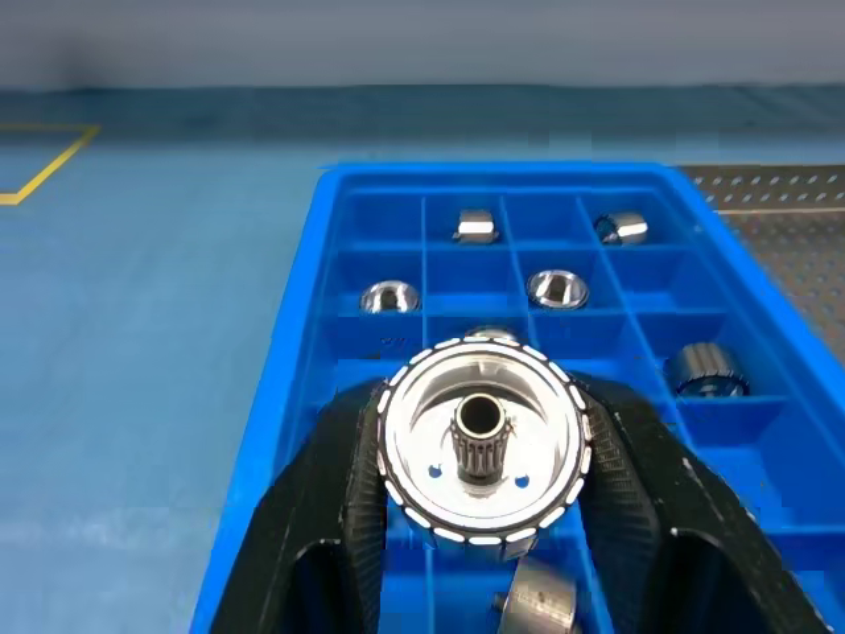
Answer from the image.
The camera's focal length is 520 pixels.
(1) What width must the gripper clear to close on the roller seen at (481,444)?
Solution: ~3.3 cm.
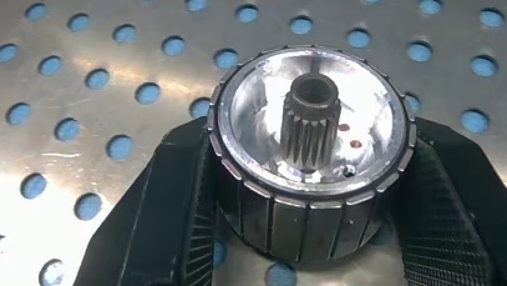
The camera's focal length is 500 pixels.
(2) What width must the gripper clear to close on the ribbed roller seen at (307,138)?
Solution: ~3.3 cm.
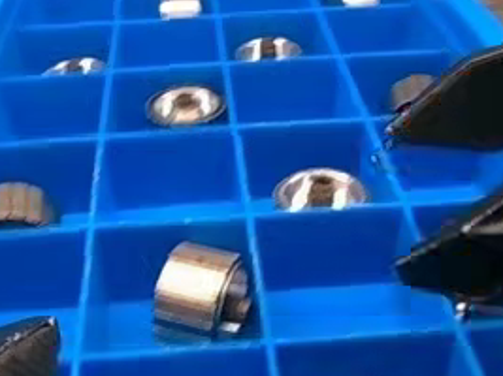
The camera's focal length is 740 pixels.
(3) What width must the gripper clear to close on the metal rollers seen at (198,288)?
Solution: ~3.0 cm.
